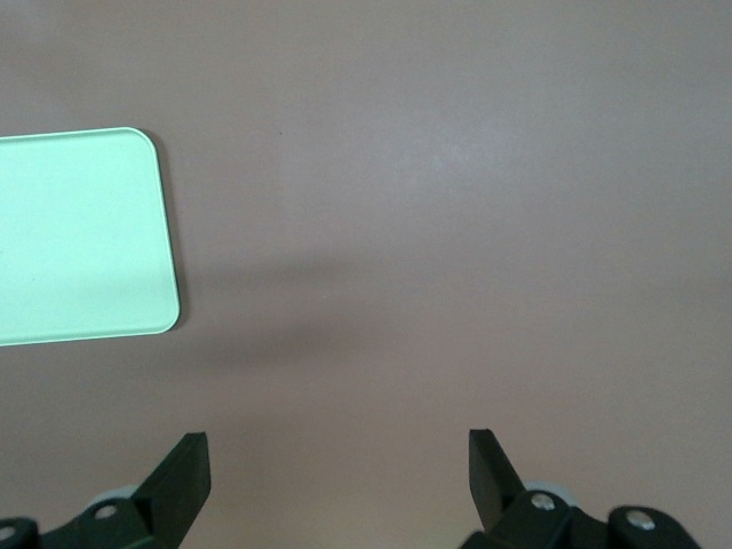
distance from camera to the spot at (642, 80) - 21.2 inches.
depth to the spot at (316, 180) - 22.1 inches.
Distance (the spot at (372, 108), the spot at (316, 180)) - 4.4 inches.
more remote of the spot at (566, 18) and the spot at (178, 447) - The spot at (566, 18).
